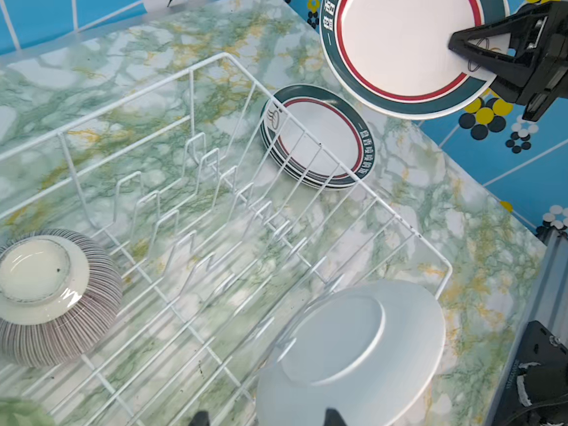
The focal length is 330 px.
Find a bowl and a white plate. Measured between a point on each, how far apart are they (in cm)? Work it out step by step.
Bowl: pixel (47, 291), depth ≈ 24.8 cm
White plate: pixel (354, 357), depth ≈ 24.7 cm
Gap in the image plane ≈ 23.4 cm
Depth gap = 24.8 - 24.7 = 0.1 cm
Straight-line distance = sqrt(gap in the image plane^2 + depth gap^2) = sqrt(23.4^2 + 0.1^2) = 23.4 cm
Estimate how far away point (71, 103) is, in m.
0.422
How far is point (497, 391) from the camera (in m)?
0.424
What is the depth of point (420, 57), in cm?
33.9
